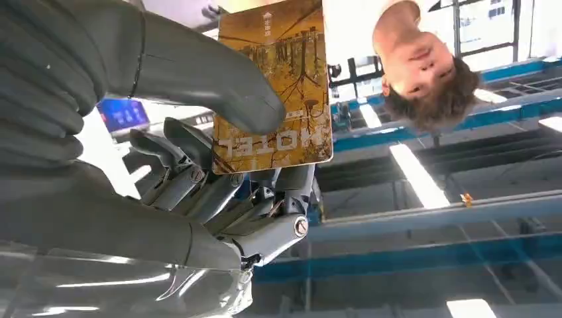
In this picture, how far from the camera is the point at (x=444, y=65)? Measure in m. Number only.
0.606
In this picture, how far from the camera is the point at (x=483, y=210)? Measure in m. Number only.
1.985
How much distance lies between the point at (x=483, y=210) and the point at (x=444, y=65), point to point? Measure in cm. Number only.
182.6
